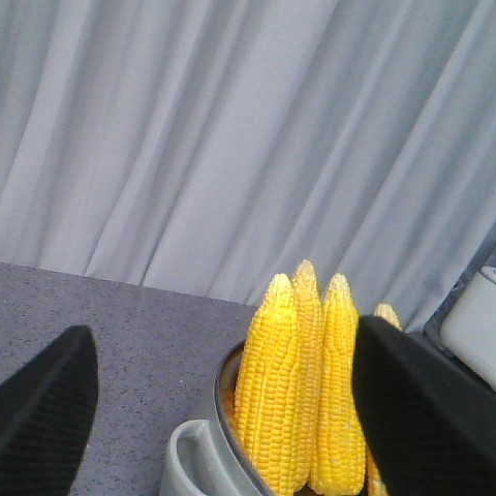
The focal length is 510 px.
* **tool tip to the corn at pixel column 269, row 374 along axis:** 0.195 metres
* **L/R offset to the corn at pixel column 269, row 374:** 0.035 metres to the right
